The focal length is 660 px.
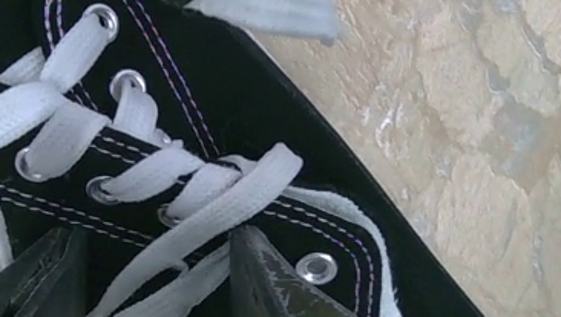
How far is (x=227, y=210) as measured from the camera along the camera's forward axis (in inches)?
5.56

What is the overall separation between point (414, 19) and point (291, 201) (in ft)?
0.292

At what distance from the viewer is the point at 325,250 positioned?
15.4 centimetres

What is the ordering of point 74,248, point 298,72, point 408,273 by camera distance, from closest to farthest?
point 74,248 < point 408,273 < point 298,72

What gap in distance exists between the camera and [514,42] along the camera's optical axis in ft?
0.730

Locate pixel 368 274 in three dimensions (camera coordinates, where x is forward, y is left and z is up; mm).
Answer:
(158, -20, -27)

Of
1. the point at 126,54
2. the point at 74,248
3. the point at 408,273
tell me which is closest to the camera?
the point at 74,248

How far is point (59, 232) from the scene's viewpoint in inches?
5.10

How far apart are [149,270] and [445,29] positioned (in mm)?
125

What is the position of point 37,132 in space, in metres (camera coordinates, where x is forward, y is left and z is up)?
(0.134, 0.052, 0.005)

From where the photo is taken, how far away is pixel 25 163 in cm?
13.4

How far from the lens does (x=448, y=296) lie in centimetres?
18.0

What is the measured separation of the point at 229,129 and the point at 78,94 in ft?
0.126

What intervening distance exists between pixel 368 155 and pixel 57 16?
105 mm

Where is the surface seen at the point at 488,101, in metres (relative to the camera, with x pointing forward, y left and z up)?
(0.220, -0.065, 0.018)

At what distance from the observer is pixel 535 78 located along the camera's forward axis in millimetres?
226

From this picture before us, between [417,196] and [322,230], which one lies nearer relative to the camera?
[322,230]

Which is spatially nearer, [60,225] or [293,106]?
[60,225]

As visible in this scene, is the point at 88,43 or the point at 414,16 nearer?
the point at 88,43

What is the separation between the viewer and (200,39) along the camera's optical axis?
15.9cm

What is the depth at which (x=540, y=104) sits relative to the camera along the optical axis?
0.227m

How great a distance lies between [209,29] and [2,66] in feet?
0.166

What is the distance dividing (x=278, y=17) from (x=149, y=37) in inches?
2.91
